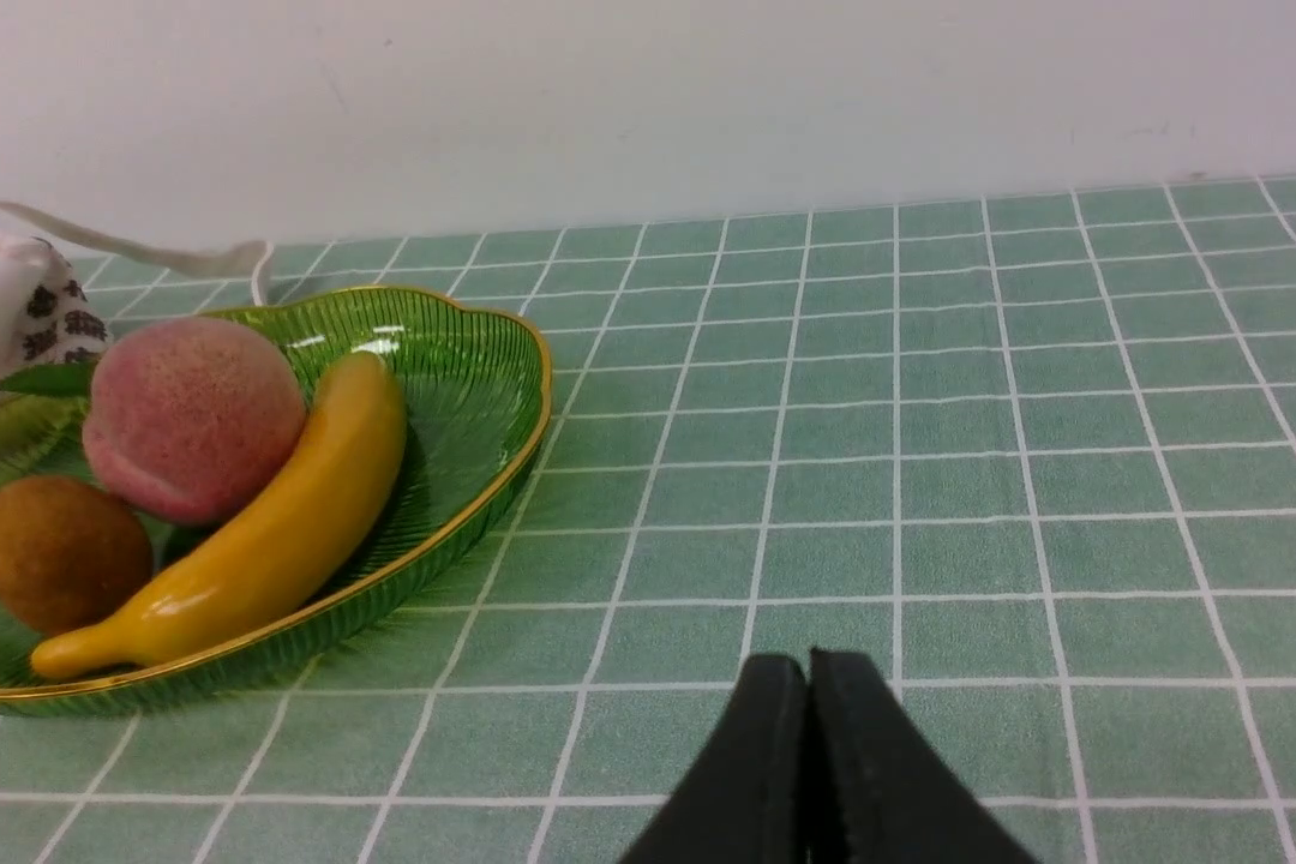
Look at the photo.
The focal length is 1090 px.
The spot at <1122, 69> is 7 centimeters above the work surface.
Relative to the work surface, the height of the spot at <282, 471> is 5 centimeters.
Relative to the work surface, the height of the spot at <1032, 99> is 5 centimeters.
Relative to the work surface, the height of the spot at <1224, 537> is 0 centimeters.
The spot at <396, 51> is 10 centimeters above the work surface.
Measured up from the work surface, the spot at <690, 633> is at 0 centimeters.
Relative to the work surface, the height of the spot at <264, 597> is 3 centimeters.
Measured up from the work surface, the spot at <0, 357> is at 5 centimeters.
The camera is 25 centimeters above the work surface.
